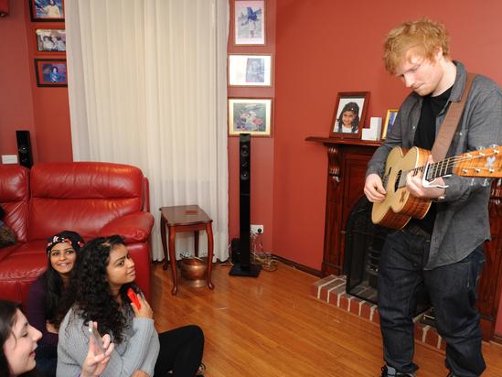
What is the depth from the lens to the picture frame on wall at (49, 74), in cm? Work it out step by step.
Edge pixels: (35, 72), (67, 72)
Real size across the line of sight ≈ 27.4 cm
Apparent size = 67 − 35 = 32 px
Focal length ≈ 430 px
Distance from the camera = focal length × real size / apparent size = 430 × 27.4 / 32 = 368.2 cm
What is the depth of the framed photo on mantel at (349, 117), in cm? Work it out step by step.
Edge pixels: (354, 92), (345, 137)
Real size across the line of sight ≈ 33.2 cm
Apparent size = √((354 − 345)² + (137 − 92)²) = 46 px
Distance from the camera = focal length × real size / apparent size = 430 × 33.2 / 46 = 310.3 cm
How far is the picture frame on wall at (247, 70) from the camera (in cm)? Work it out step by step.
Edge pixels: (228, 70), (271, 70)
Real size across the line of sight ≈ 36.8 cm
Apparent size = 271 − 228 = 43 px
Distance from the camera = focal length × real size / apparent size = 430 × 36.8 / 43 = 368.0 cm
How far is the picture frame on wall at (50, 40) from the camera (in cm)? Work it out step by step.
Edge pixels: (36, 40), (65, 40)
Real size across the line of sight ≈ 25.3 cm
Apparent size = 65 − 36 = 29 px
Distance from the camera = focal length × real size / apparent size = 430 × 25.3 / 29 = 375.1 cm
